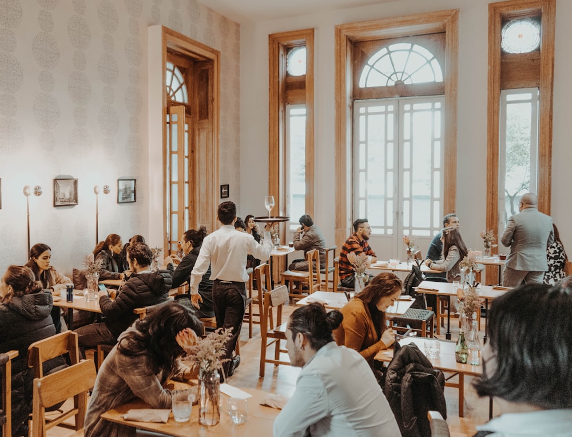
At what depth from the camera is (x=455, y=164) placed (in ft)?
29.5

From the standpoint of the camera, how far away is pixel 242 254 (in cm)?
537

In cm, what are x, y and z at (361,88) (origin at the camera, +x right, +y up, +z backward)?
(139, 238, -989)

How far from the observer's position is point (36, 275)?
5508mm

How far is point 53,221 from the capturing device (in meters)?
6.52

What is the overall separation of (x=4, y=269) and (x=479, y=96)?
737 cm

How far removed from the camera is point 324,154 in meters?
9.91

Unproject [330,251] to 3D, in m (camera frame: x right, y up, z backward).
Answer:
(0.82, -0.61, -9.87)

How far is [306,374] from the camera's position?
7.68 ft

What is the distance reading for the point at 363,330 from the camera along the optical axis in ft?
12.7

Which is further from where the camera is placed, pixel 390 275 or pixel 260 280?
pixel 260 280

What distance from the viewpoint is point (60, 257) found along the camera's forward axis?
21.7 feet

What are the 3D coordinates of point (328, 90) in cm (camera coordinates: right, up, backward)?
(76, 232, -982)

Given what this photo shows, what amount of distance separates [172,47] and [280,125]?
2.55 m

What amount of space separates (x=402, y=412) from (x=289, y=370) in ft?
8.86

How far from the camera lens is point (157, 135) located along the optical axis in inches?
316

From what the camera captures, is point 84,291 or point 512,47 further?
point 512,47

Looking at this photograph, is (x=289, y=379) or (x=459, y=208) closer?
(x=289, y=379)

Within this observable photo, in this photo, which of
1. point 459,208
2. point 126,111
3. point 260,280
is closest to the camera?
point 260,280

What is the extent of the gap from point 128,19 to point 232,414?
6.58m

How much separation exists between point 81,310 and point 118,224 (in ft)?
6.63

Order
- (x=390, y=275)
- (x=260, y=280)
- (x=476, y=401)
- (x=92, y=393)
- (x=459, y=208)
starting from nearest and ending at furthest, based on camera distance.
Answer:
(x=92, y=393) < (x=390, y=275) < (x=476, y=401) < (x=260, y=280) < (x=459, y=208)

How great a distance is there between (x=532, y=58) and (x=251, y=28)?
5.05 meters
